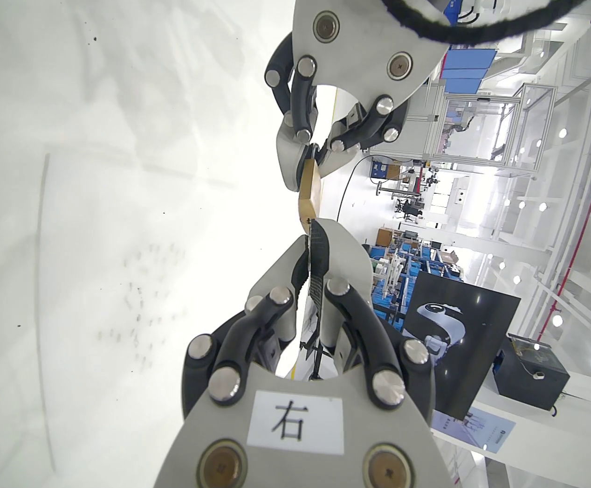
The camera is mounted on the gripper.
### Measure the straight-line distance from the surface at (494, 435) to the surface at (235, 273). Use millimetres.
3872mm

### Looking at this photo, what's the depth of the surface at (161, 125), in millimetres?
185mm

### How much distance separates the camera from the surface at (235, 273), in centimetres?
31.9cm

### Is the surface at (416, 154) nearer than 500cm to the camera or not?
Yes

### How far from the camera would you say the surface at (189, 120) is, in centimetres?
20.5cm

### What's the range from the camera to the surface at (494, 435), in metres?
2.376m

